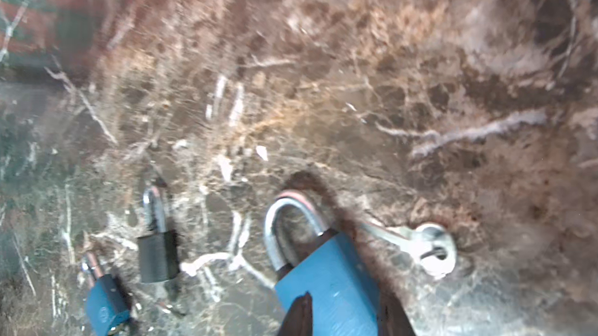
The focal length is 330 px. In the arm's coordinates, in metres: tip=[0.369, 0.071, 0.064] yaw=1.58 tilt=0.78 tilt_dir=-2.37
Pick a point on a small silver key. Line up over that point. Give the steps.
Small silver key: at (432, 252)
Going straight down, the gripper lands at: (404, 263)
Error right in the image ≈ 0.012 m
Error up in the image ≈ 0.006 m
Image right, in the arm's axes = (cos(yaw), sin(yaw)) = (cos(1.58), sin(1.58)) = (-0.009, 1.000)
Image up, in the arm's axes = (-sin(yaw), cos(yaw)) = (-1.000, -0.009)
Move = error right · image right + error up · image up = 0.012 · (-0.009, 1.000) + 0.006 · (-1.000, -0.009) = (-0.006, 0.012) m
New position = tip + move = (0.369, 0.071) + (-0.006, 0.012) = (0.363, 0.083) m
Length of the move = √((-0.006)² + 0.012²) = 0.013 m
Lined up before the move (within 0.02 m)? 0.013 < 0.02, so yes
